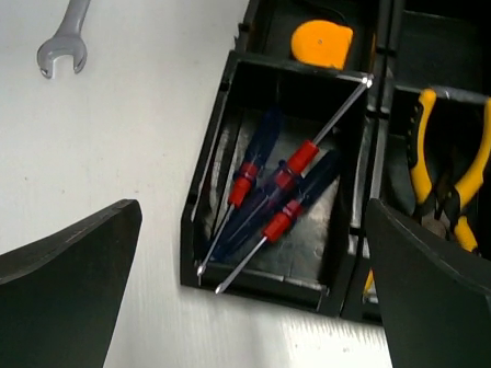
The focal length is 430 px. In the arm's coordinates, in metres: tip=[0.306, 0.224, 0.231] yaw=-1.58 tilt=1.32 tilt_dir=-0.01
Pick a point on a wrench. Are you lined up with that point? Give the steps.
Wrench: pixel (66, 43)
Spot straight below the gripper: (254, 289)
Offset right in the image: about -0.198 m
Offset up in the image: about 0.246 m
Image right, in the arm's axes = (cos(yaw), sin(yaw)) = (cos(-1.58), sin(-1.58)) = (-0.009, -1.000)
Image up, in the arm's axes = (-sin(yaw), cos(yaw)) = (1.000, -0.009)
Move = offset right * image right + offset up * image up = -0.198 * (-0.009, -1.000) + 0.246 * (1.000, -0.009) = (0.248, 0.196) m
Target = tip + move = (0.306, 0.224) + (0.248, 0.196) = (0.554, 0.420) m
Length of the move = sqrt(0.248^2 + 0.196^2) = 0.316 m
Lined up (within 0.02 m)? 0.316 >= 0.02, so no
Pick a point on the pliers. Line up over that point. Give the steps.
Pliers: pixel (443, 217)
Spot straight below the gripper: (254, 289)
Offset right in the image: about 0.141 m
Offset up in the image: about 0.052 m
Image right, in the arm's axes = (cos(yaw), sin(yaw)) = (cos(-1.58), sin(-1.58)) = (-0.009, -1.000)
Image up, in the arm's axes = (-sin(yaw), cos(yaw)) = (1.000, -0.009)
Move = offset right * image right + offset up * image up = 0.141 * (-0.009, -1.000) + 0.052 * (1.000, -0.009) = (0.051, -0.141) m
Target = tip + move = (0.306, 0.224) + (0.051, -0.141) = (0.357, 0.083) m
Length of the move = sqrt(0.051^2 + (-0.141)^2) = 0.150 m
Lined up to begin with (within 0.02 m)? 0.150 >= 0.02, so no
